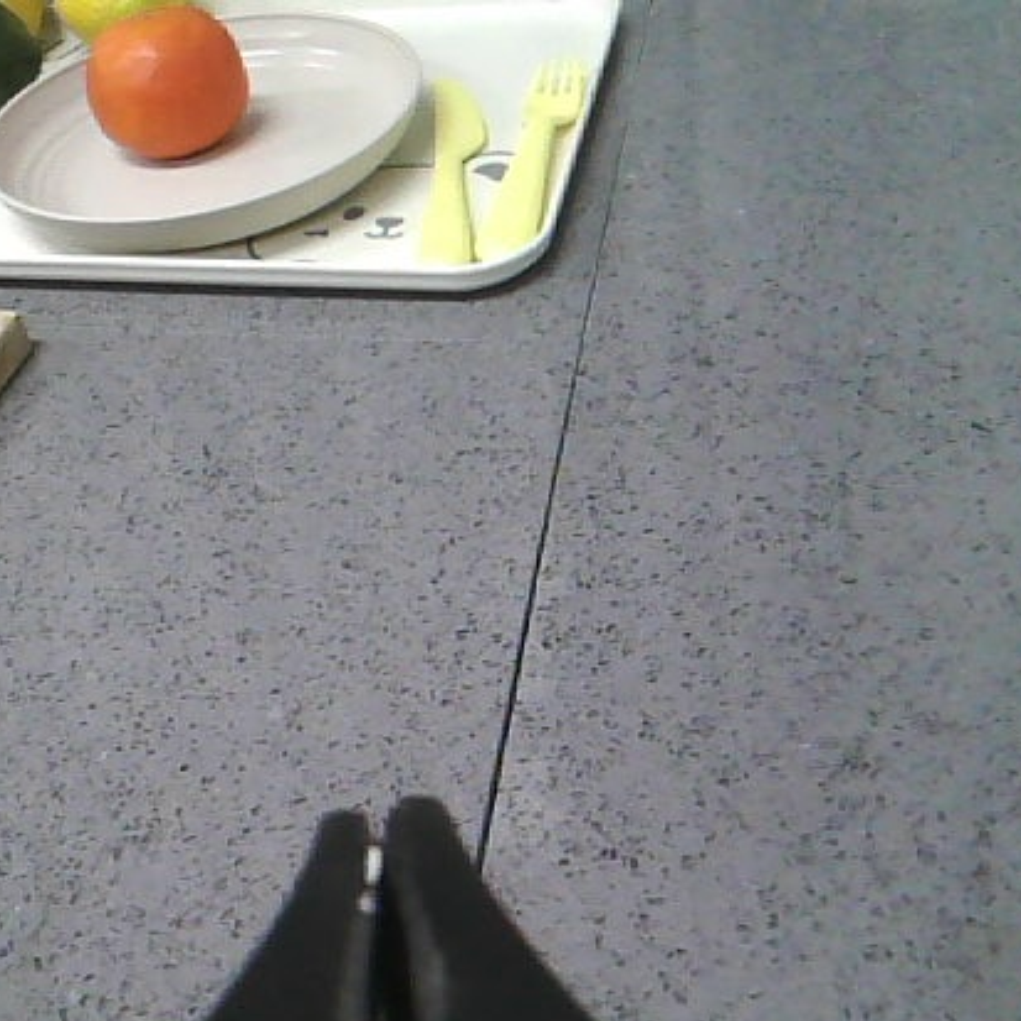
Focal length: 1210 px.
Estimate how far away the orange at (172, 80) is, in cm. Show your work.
Physical span ≈ 6.9 cm
Edge pixels: (91, 108), (241, 58)
Span in the image = sqrt((241 - 91)^2 + (108 - 58)^2) = 158 px
Depth = focal length * physical span / span in the image = 1210 * 6.9 / 158 = 52.8 cm
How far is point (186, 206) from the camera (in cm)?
53.0
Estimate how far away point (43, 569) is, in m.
0.383
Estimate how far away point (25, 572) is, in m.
0.383
